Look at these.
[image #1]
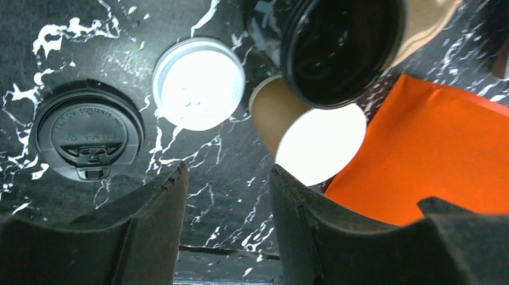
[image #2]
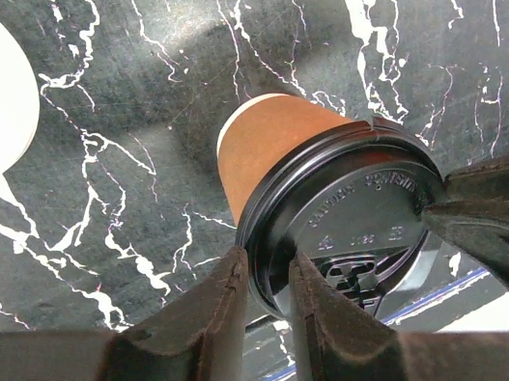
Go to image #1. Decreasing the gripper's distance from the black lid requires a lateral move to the left.
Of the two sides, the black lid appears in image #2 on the right.
